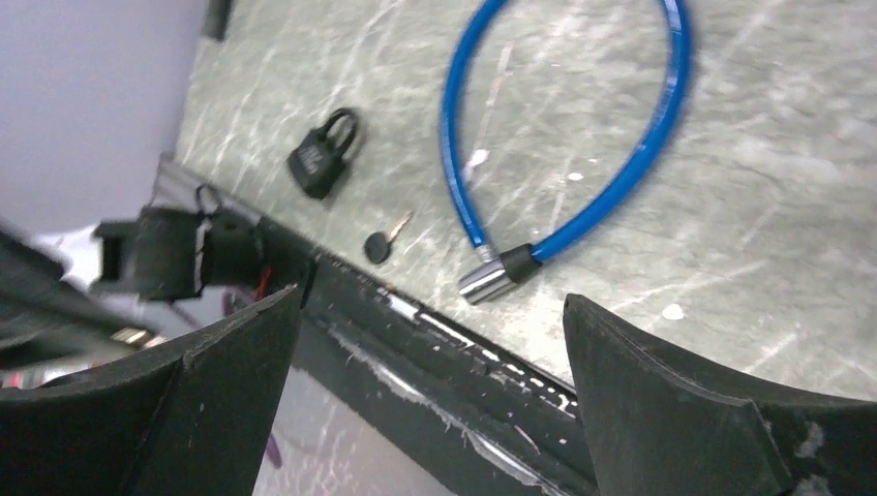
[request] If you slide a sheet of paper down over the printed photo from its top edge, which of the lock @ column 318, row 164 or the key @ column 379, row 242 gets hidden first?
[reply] the lock
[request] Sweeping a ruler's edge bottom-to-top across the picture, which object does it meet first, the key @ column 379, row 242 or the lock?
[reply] the key
